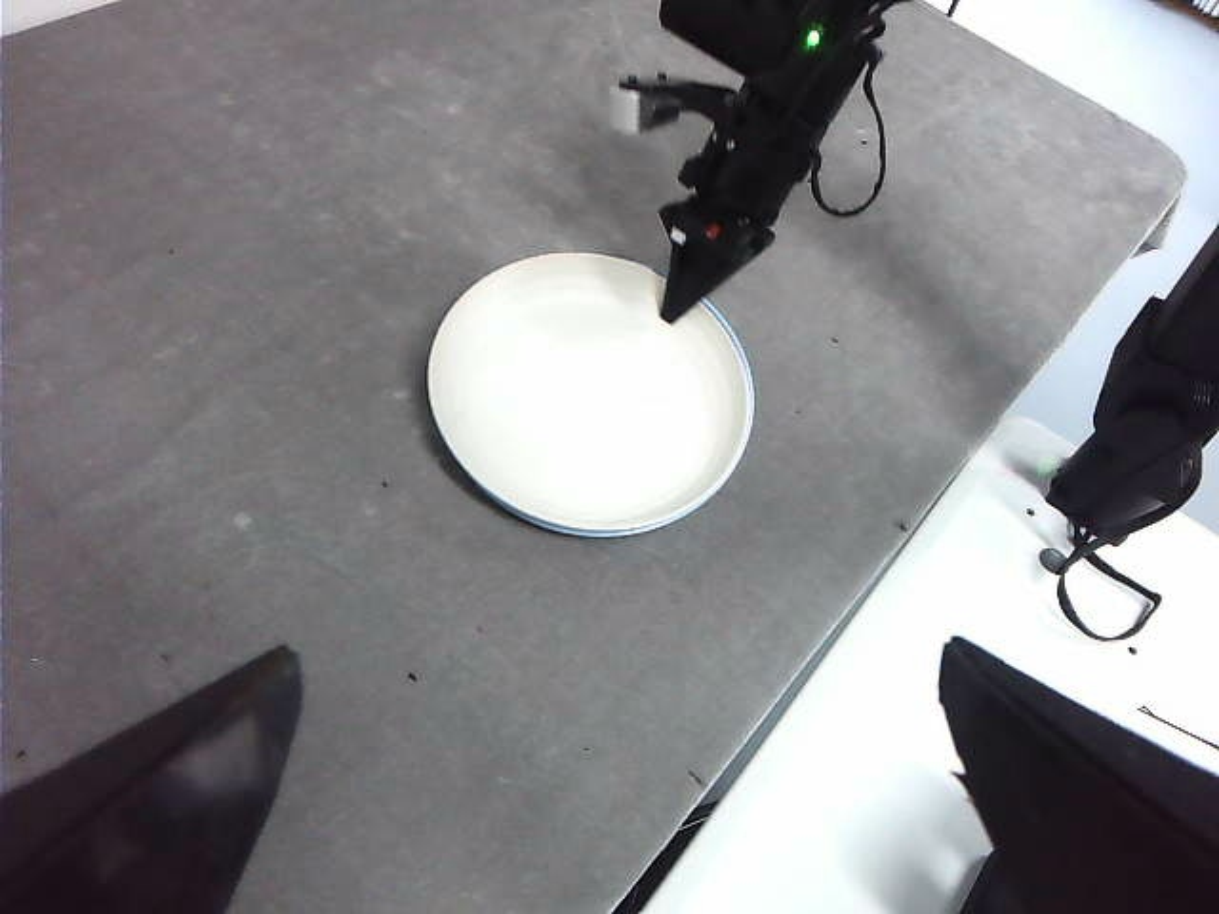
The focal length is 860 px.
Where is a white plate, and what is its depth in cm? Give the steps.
Pixel: (599, 417)
Edges: (446, 315), (728, 474)
Span in the image = √((728 − 446)² + (474 − 315)²) = 324 px
Physical span ≈ 21.2 cm
Distance = focal length × physical span / span in the image = 860 × 21.2 / 324 = 56.3 cm
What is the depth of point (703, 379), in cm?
59.4
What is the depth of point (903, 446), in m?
0.61
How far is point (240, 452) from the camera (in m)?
0.52
